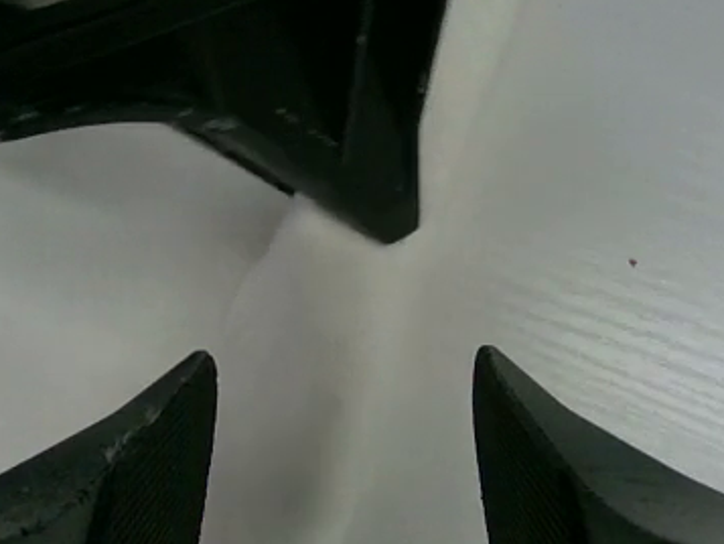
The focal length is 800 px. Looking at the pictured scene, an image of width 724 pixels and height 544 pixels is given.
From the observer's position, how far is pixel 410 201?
0.20 meters

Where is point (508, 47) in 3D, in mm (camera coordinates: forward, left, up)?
(231, -42, 65)

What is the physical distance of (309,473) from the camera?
0.21 meters

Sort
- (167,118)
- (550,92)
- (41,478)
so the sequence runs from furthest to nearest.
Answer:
1. (550,92)
2. (167,118)
3. (41,478)

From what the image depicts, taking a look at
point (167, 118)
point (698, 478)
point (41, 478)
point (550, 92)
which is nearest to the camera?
point (41, 478)

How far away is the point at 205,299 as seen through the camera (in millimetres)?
224

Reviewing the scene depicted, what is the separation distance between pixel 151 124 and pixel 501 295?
11.5 cm

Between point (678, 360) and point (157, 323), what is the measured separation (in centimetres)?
14.1

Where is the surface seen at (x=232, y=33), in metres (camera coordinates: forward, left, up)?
(0.134, 0.022, 0.040)

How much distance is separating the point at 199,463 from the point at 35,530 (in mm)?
62

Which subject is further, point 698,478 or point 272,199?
point 272,199

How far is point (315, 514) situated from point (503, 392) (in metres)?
0.10

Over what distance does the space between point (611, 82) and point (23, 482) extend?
0.19 meters

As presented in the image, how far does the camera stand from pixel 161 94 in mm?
123

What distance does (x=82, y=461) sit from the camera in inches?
3.67

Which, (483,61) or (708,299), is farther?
(483,61)

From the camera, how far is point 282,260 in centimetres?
22.3

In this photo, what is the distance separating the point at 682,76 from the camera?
0.733 ft

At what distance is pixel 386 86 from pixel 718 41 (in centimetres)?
11.0

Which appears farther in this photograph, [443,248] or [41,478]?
[443,248]

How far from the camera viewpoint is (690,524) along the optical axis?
76 millimetres

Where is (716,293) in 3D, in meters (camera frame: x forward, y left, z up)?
(0.210, -0.093, -0.006)

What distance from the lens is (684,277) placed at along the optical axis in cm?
21.2
